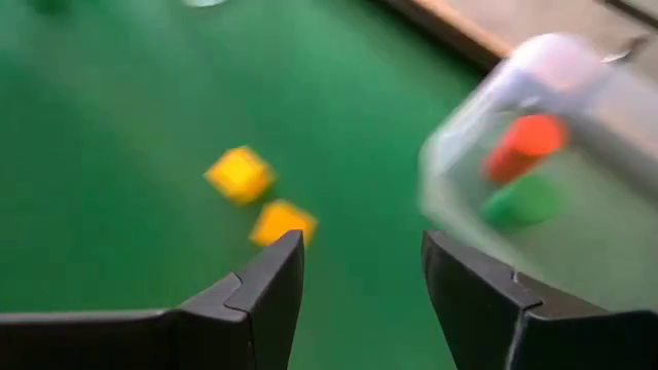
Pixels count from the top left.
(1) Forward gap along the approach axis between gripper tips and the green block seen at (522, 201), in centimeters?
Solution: 13.6 centimeters
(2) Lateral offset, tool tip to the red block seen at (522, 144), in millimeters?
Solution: right 109 millimeters
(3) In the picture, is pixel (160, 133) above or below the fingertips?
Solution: above
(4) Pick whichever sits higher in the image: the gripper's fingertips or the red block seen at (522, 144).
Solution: the red block seen at (522, 144)
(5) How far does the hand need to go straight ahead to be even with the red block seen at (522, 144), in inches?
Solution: 4.6 inches
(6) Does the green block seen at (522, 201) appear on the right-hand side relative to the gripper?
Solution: yes
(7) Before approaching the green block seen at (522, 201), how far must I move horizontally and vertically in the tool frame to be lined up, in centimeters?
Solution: right 12.9 centimeters / down 4.3 centimeters
